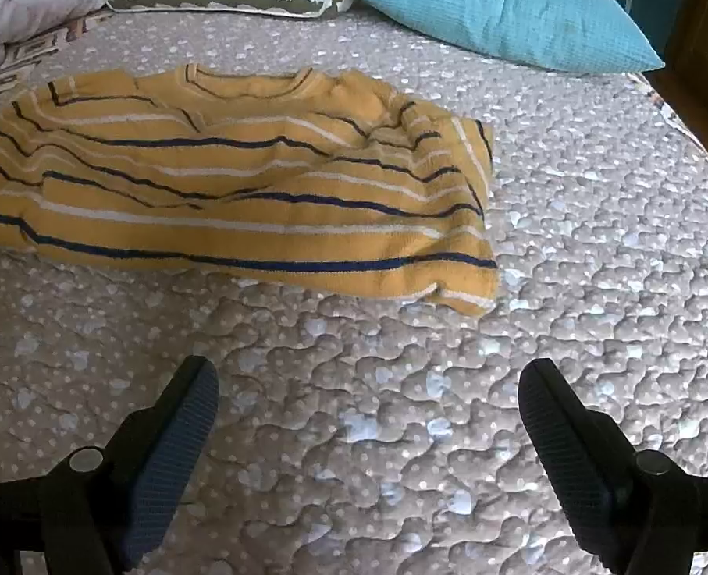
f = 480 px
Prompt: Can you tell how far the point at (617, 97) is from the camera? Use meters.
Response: 0.540 m

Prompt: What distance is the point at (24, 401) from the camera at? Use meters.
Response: 0.205 m

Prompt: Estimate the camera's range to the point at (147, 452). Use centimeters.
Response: 7.7 cm

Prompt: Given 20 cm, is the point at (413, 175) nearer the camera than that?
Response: no

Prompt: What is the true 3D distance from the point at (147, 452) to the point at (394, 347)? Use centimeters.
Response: 18.8 cm

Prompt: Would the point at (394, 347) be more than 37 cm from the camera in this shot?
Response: no

